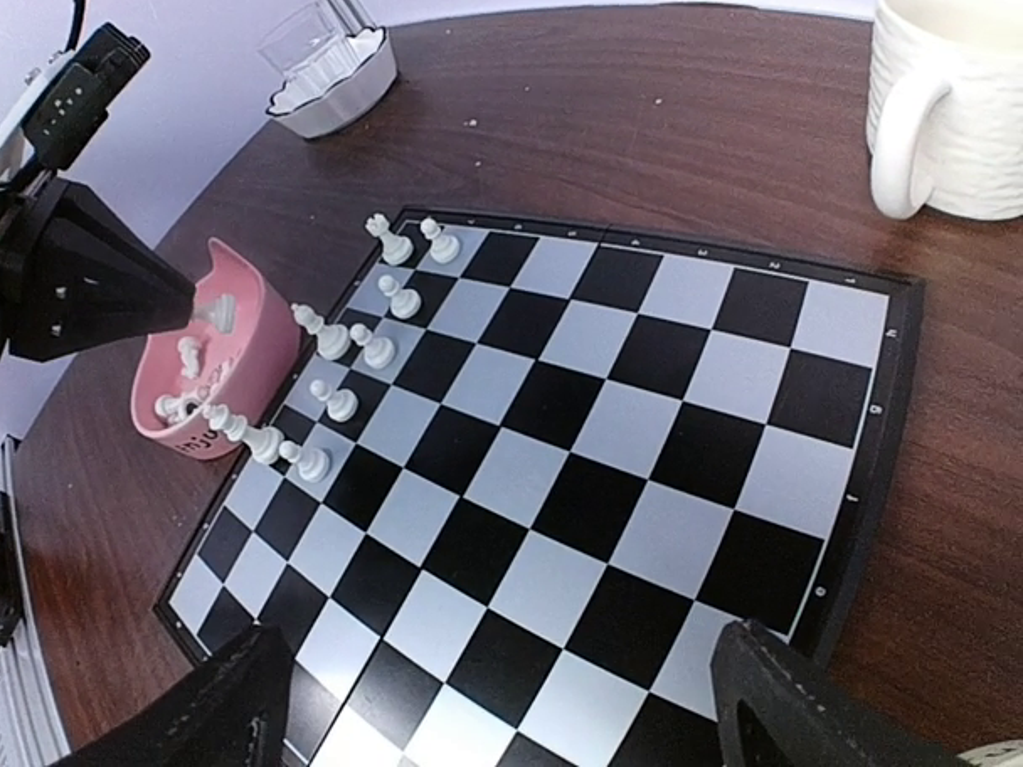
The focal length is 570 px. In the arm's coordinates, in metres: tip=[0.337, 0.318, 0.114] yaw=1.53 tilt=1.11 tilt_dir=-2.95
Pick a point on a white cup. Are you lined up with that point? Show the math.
White cup: at (946, 69)
Where the gripper would land if lowered vertically: (618, 686)
Offset right in the picture ≈ 0.172 m
Offset up in the picture ≈ 0.156 m
Picture right, in the arm's axes = (cos(yaw), sin(yaw)) = (cos(1.53), sin(1.53)) = (0.041, 0.999)
Picture up, in the arm's axes = (-sin(yaw), cos(yaw)) = (-0.999, 0.041)
Move = offset right × picture right + offset up × picture up = 0.172 × (0.041, 0.999) + 0.156 × (-0.999, 0.041) = (-0.149, 0.178) m
Target = tip + move = (0.337, 0.318) + (-0.149, 0.178) = (0.188, 0.496) m
Length of the move = √((-0.149)² + 0.178²) = 0.232 m
Lined up (within 0.02 m)? 0.232 ≥ 0.02, so no
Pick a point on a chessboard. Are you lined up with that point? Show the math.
Chessboard: at (621, 448)
Where the gripper would land if lowered vertically: (618, 686)
Offset right in the picture ≈ 0.010 m
Offset up in the picture ≈ 0.081 m
Picture right, in the arm's axes = (cos(yaw), sin(yaw)) = (cos(1.53), sin(1.53)) = (0.041, 0.999)
Picture up, in the arm's axes = (-sin(yaw), cos(yaw)) = (-0.999, 0.041)
Move = offset right × picture right + offset up × picture up = 0.010 × (0.041, 0.999) + 0.081 × (-0.999, 0.041) = (-0.081, 0.013) m
Target = tip + move = (0.337, 0.318) + (-0.081, 0.013) = (0.256, 0.331) m
Length of the move = √((-0.081)² + 0.013²) = 0.082 m
Lined up (within 0.02 m)? 0.082 ≥ 0.02, so no
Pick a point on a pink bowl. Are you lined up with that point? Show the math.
Pink bowl: at (258, 350)
Where the gripper would land if lowered vertically: (618, 686)
Offset right in the picture ≈ -0.173 m
Offset up in the picture ≈ 0.173 m
Picture right, in the arm's axes = (cos(yaw), sin(yaw)) = (cos(1.53), sin(1.53)) = (0.041, 0.999)
Picture up, in the arm's axes = (-sin(yaw), cos(yaw)) = (-0.999, 0.041)
Move = offset right × picture right + offset up × picture up = -0.173 × (0.041, 0.999) + 0.173 × (-0.999, 0.041) = (-0.180, -0.166) m
Target = tip + move = (0.337, 0.318) + (-0.180, -0.166) = (0.157, 0.152) m
Length of the move = √((-0.180)² + (-0.166)²) = 0.245 m
Lined up (within 0.02 m)? 0.245 ≥ 0.02, so no
